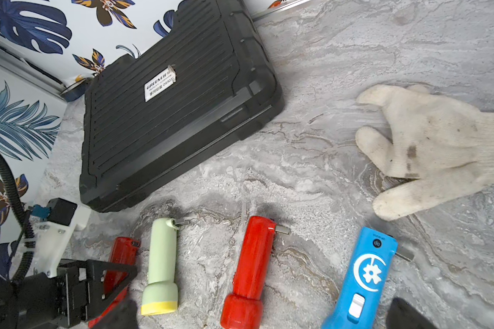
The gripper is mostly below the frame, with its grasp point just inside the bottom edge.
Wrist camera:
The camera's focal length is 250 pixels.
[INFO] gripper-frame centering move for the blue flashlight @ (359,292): right: 0.091 meters, then down: 0.121 meters
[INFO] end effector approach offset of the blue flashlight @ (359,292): 0.108 meters
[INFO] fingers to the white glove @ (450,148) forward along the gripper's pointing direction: 0.187 meters
